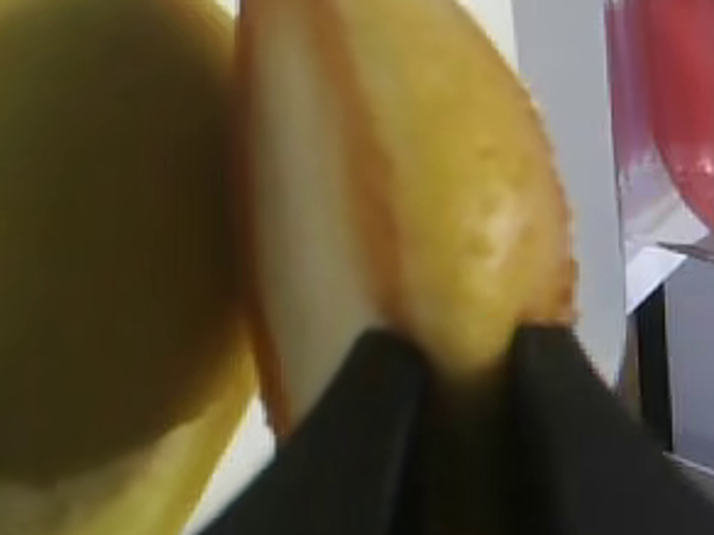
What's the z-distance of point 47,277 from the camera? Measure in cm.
It's about 15.4 cm away.

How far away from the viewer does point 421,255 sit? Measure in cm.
I'd say 10.8 cm.

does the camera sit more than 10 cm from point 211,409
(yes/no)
yes

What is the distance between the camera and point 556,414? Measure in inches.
I'd estimate 3.8 in.

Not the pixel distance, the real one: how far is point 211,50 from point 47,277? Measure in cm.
About 4.0 cm.

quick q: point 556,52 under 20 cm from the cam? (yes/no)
no

